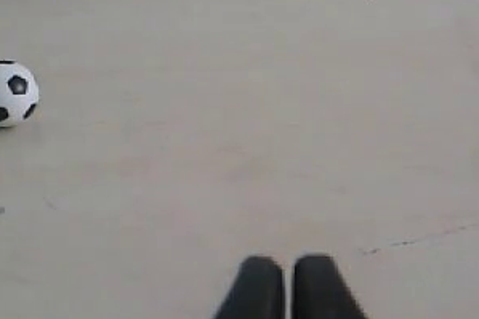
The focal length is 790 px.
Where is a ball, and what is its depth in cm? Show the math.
Location: (2, 85)
Endpoints: (4, 60), (4, 127)
Size in pixels = 127 - 60 = 67 px
Physical size ≈ 3.6 cm
Depth = focal length × physical size / size in pixels = 790 × 3.6 / 67 = 42.4 cm
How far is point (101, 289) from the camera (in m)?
0.341
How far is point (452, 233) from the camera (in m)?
0.356
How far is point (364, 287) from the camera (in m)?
0.334
